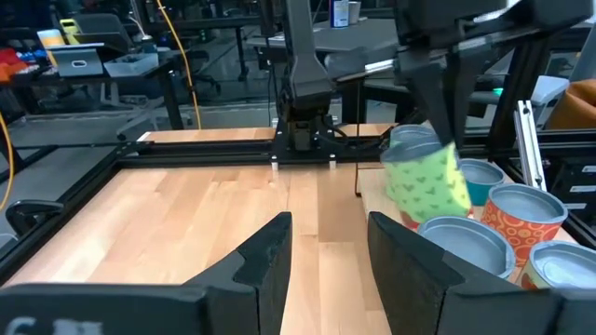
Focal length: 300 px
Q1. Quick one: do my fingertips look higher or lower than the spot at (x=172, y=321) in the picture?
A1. higher

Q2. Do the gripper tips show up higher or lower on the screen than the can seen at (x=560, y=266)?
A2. higher

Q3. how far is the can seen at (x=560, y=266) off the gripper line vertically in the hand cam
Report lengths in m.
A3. down: 0.092 m

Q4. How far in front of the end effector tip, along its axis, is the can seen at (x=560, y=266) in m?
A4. 0.094 m

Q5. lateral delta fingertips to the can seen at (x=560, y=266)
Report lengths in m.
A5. right: 0.188 m

